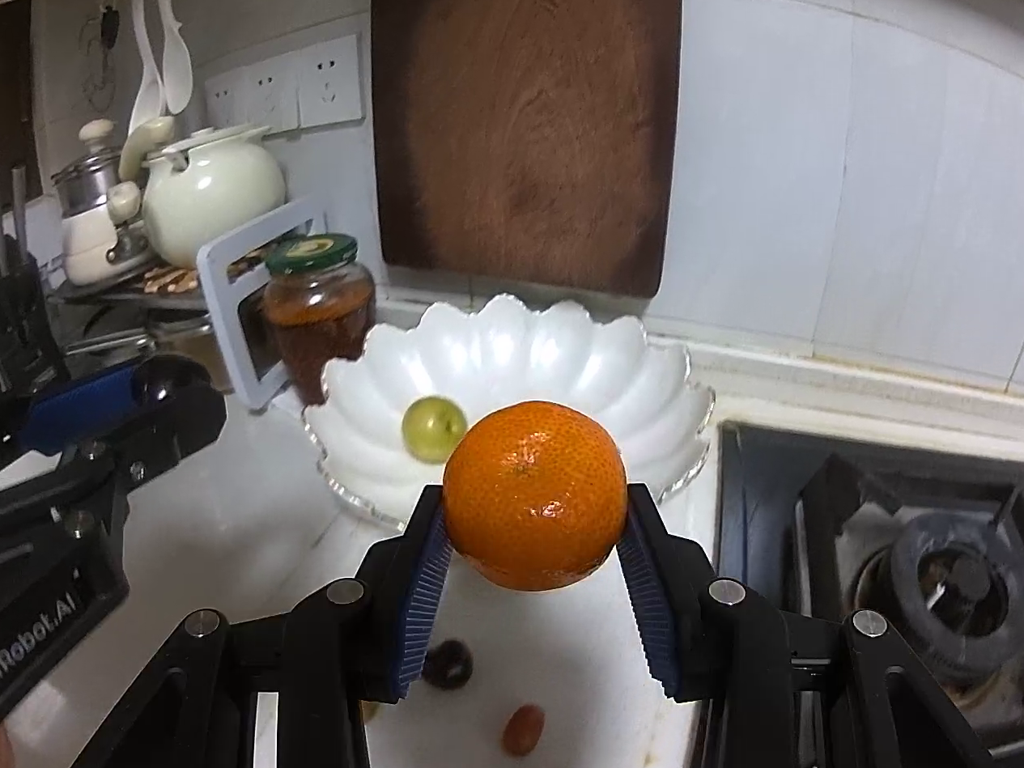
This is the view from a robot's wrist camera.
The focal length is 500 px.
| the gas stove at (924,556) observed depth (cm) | 22 |
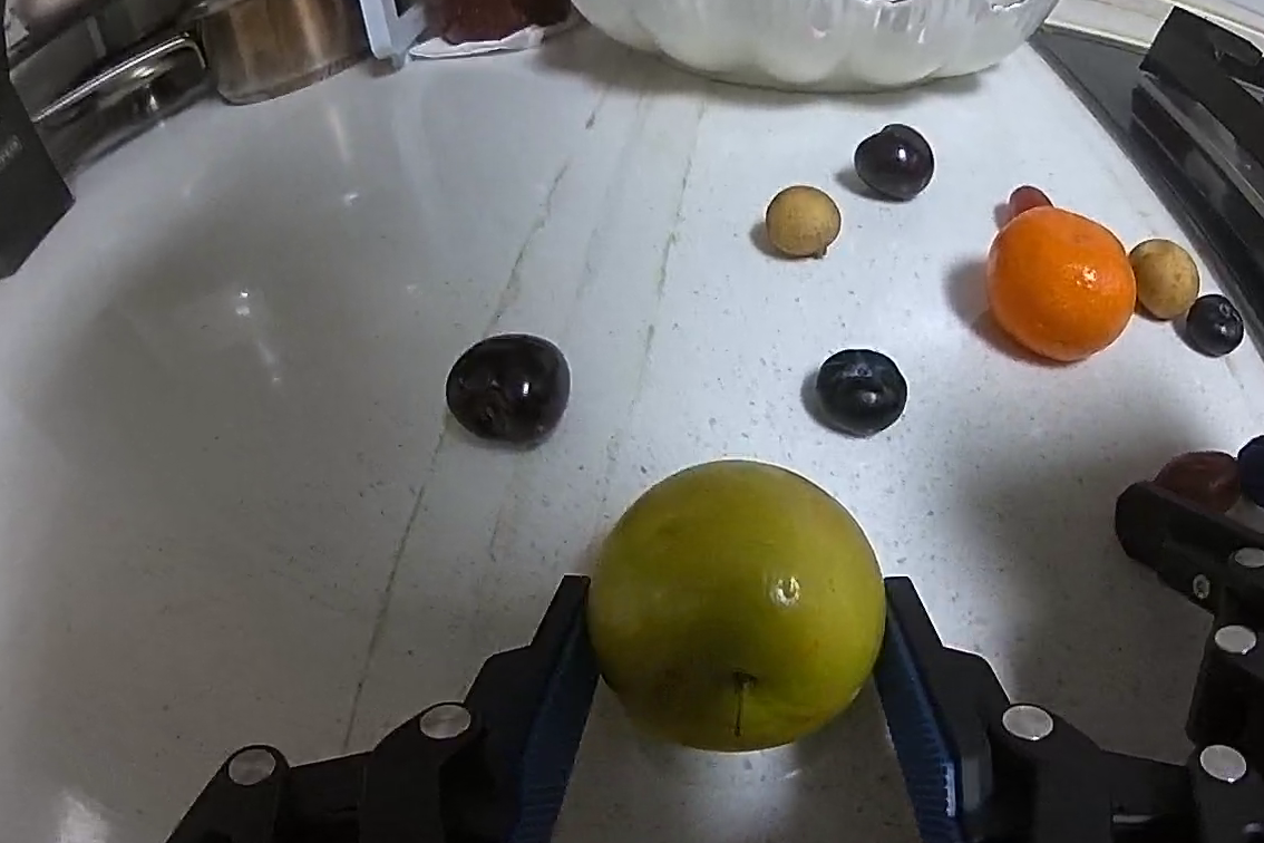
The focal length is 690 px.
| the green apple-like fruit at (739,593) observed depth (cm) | 9 |
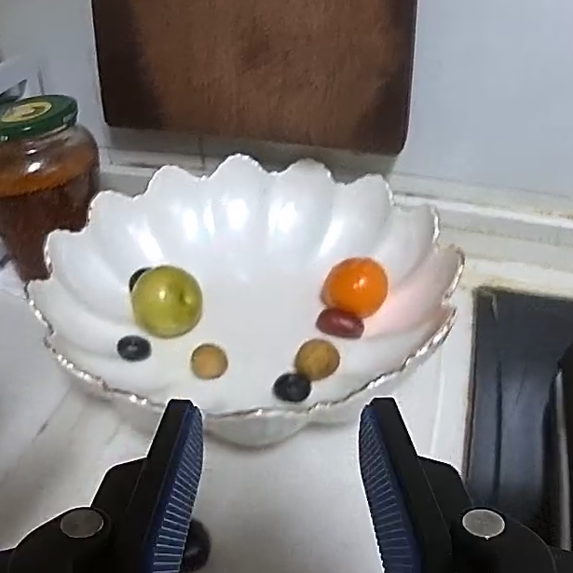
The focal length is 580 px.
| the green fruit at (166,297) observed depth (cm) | 37 |
